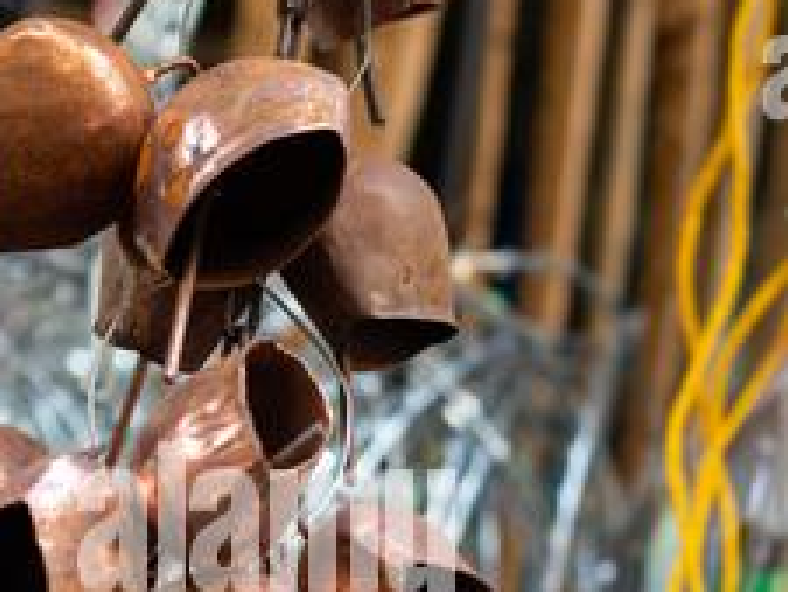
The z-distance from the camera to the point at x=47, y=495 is 1.264 m.
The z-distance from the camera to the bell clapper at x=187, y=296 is 1.282 m.
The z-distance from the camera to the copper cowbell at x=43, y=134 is 1.295 m.
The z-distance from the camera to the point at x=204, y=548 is 1.275 m.
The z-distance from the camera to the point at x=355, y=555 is 1.323 m.
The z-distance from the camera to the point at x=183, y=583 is 1.276 m.
